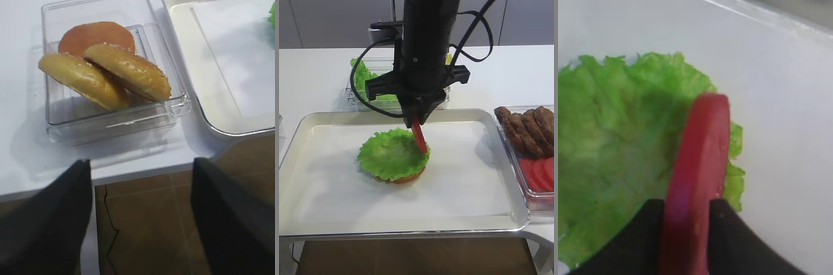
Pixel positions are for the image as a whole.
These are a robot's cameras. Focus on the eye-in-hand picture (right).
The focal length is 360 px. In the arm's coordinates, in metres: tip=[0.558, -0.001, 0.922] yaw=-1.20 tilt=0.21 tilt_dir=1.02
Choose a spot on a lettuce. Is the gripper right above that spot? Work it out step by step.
Lettuce: at (609, 156)
Spot straight below the gripper: (687, 252)
Offset right in the picture: about -0.050 m
Offset up in the picture: about 0.016 m
Picture right, in the arm's axes = (cos(yaw), sin(yaw)) = (cos(-1.20), sin(-1.20)) = (0.362, -0.932)
Picture up, in the arm's axes = (-sin(yaw), cos(yaw)) = (0.932, 0.362)
Move = offset right * picture right + offset up * picture up = -0.050 * (0.362, -0.932) + 0.016 * (0.932, 0.362) = (-0.003, 0.052) m
Goal = tip + move = (0.558, -0.001) + (-0.003, 0.052) = (0.555, 0.051) m
Length of the move = sqrt((-0.003)^2 + 0.052^2) = 0.052 m
Lined up (within 0.02 m)? 0.052 >= 0.02, so no
